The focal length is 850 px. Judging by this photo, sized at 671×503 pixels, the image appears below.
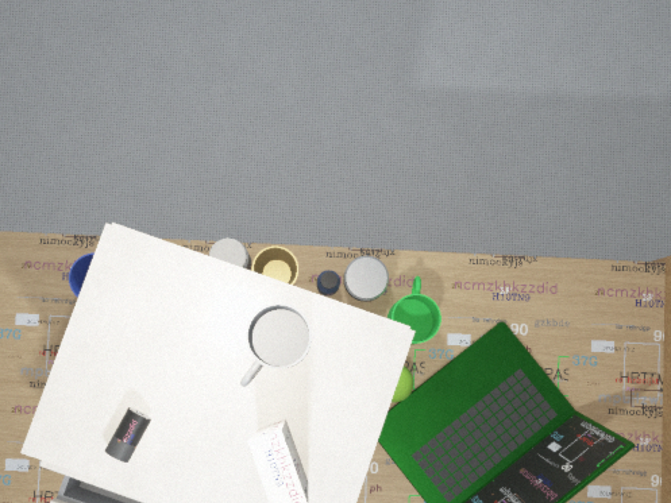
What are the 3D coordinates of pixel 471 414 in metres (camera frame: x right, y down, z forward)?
(0.257, 0.308, 1.592)

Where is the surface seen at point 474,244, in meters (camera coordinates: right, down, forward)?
(0.412, -0.018, 2.545)

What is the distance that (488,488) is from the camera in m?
1.55

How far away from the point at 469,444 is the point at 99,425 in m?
0.77

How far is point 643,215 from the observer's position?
2572 mm

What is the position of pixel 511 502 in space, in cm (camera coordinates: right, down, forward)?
(30.7, 43.9, 147.2)

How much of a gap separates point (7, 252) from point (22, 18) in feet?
4.08

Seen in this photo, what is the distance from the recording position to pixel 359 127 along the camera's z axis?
8.469 feet

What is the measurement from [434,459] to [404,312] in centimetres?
28.2

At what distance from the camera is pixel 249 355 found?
108.3 centimetres

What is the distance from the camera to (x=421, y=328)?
1620 millimetres

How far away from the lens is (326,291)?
1561 mm

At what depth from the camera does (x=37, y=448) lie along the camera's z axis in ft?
3.47

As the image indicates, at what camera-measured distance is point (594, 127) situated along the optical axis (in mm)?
2603

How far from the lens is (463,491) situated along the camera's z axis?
1.57m
